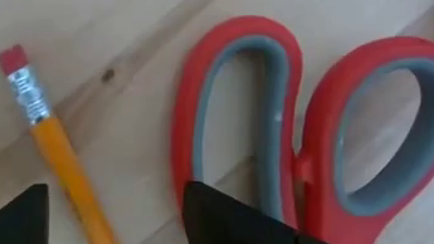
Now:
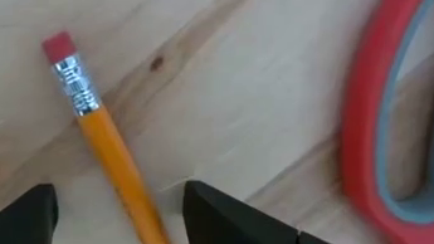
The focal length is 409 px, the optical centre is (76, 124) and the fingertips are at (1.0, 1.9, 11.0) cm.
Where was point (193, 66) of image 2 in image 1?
[140, 79]
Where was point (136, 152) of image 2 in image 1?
[87, 158]
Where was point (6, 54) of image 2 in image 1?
out of view
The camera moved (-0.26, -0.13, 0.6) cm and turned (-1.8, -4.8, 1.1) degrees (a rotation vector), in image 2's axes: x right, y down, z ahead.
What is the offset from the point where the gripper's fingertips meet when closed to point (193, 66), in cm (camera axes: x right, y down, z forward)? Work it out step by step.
In image 1: (140, 79)
Lens distortion: small
Without the rotation = (140, 79) rotated by (1.8, 4.8, -1.1) degrees = (175, 63)
Parallax in x = 175 - 193 = -18 px
Pixels from centre = 175 - 76 = 99 px
Depth = (focal length * move right - pixels from centre * move ahead) / parallax = (409 * (-0.26) - 99 * 0.6) / (-18) = (-106.34 - 59.4) / (-18) = -165.74 / (-18) = 9.2 cm
Right of the camera = (x - centre x) * depth / focal length = (193 - 76) * 9.2 / 409 = 2.6 cm
Down from the camera = (y - centre y) * depth / focal length = (66 - 124) * 9.2 / 409 = -1.3 cm
From the fingertips = (right, down, depth) - fingertips = (2.6, -1.3, 9.2) - (1.0, 1.9, 11.0) = (1.6, -3.2, -1.8) cm
Is that point where the fingertips would close? no
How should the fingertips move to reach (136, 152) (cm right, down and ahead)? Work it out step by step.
In image 1: (87, 158)
Lens distortion: small, but the point shifts too little to triangulate reliably
Estimated depth ≈ 9.5 cm
Right of the camera = (x - centre x) * depth / focal length = (136 - 76) * 9.5 / 409 = 1.4 cm
Down from the camera = (y - centre y) * depth / focal length = (152 - 124) * 9.5 / 409 = 0.7 cm
From the fingertips = (right, down, depth) - fingertips = (1.4, 0.7, 9.5) - (1.0, 1.9, 11.0) = (0.4, -1.2, -1.5) cm
Is that point where the fingertips would close? maybe
